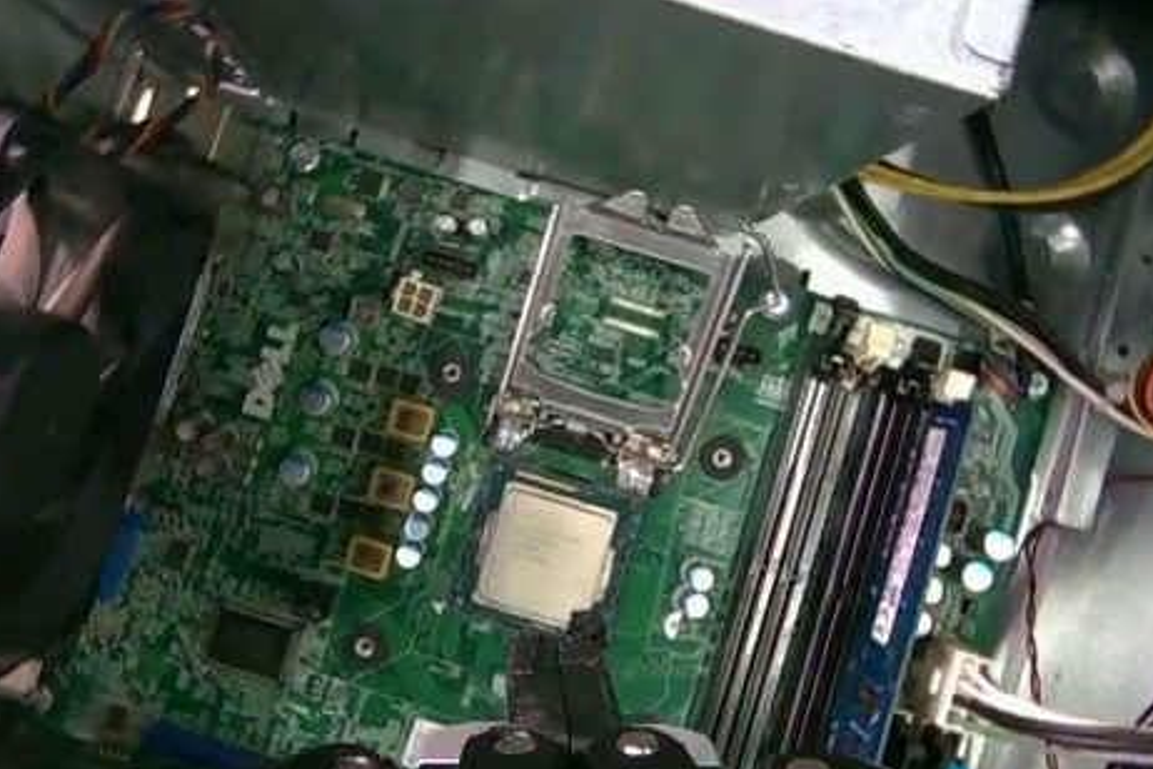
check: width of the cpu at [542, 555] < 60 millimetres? yes
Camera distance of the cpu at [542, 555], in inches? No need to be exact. 10
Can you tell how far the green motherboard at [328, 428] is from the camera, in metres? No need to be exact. 0.26
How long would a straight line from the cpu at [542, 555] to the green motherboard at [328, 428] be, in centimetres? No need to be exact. 7
